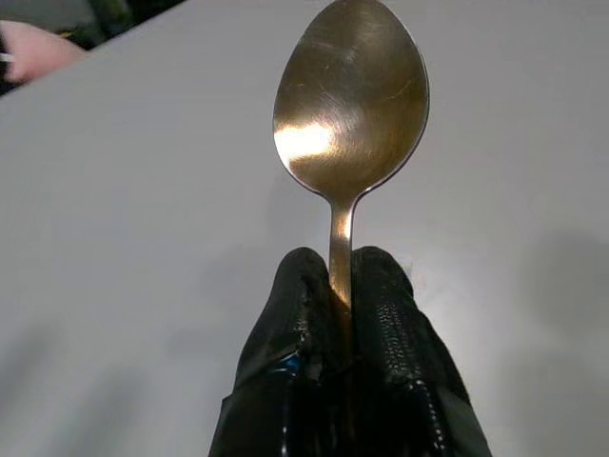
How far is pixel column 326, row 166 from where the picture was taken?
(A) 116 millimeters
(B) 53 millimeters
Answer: A
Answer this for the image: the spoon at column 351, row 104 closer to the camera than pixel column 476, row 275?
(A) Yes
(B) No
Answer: A
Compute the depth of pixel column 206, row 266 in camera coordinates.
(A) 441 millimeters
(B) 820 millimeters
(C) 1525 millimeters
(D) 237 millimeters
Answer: D
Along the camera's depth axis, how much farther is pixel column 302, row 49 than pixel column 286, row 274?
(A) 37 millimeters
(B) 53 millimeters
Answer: A
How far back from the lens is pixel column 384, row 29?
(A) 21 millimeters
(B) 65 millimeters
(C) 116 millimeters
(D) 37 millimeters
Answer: C
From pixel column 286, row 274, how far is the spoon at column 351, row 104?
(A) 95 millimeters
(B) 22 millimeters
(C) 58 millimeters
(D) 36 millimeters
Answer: C
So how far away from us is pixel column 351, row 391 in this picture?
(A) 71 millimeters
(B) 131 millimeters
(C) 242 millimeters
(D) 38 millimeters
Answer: A
